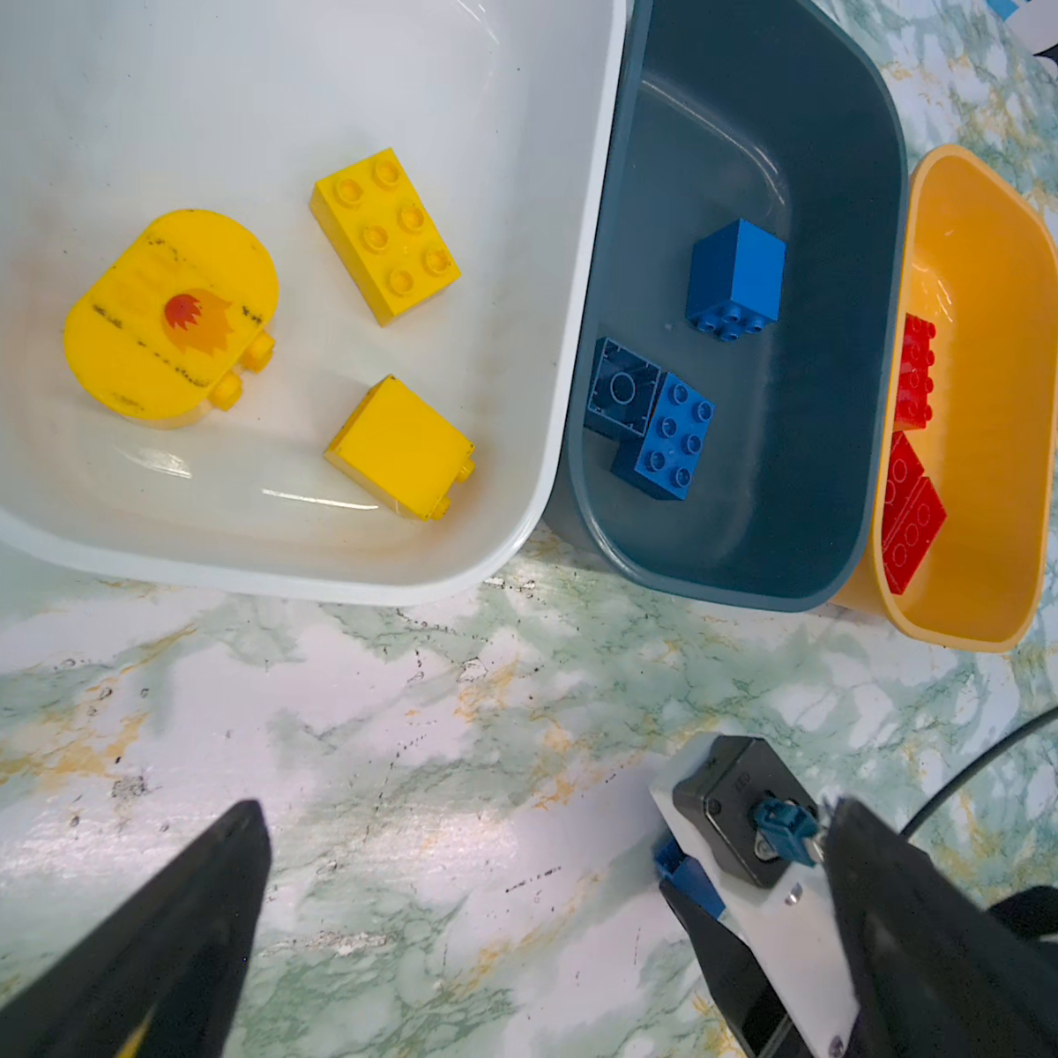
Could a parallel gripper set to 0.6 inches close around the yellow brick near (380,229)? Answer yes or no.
no
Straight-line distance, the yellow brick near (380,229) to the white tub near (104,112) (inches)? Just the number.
3.5
